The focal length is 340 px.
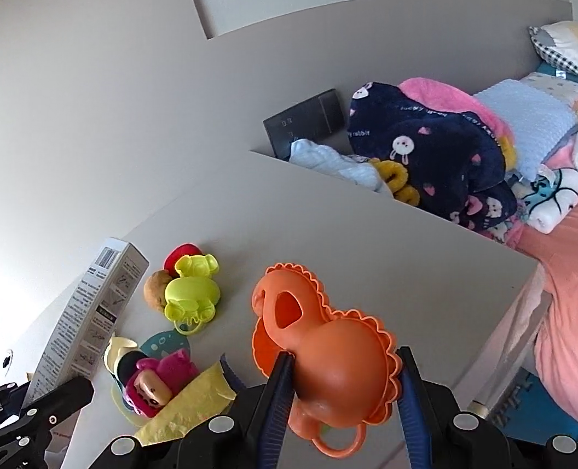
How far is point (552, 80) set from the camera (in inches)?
38.76

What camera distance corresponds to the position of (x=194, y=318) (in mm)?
300

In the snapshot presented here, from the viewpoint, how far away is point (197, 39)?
461mm

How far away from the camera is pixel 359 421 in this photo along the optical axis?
9.9cm

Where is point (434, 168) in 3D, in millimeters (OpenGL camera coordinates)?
(212, 103, -463)

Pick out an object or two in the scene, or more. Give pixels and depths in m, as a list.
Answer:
- pink doll [152,379]: 0.226 m
- orange plastic toy mould [328,346]: 0.106 m

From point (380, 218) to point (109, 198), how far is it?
407mm

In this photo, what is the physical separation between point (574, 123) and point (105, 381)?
45.28 inches

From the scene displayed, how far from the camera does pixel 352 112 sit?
0.609 meters

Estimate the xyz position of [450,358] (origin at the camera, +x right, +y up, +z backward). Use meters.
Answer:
(0.109, -0.084, -0.199)

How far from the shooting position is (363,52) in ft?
2.104

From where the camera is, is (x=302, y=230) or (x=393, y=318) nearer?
(x=393, y=318)

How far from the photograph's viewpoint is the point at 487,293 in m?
0.225

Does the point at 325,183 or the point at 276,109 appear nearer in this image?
the point at 325,183

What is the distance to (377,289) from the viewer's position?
26.6 centimetres

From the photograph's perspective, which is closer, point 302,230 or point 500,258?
point 500,258

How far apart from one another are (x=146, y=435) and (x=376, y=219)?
0.290 metres

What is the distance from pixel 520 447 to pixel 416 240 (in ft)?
0.821
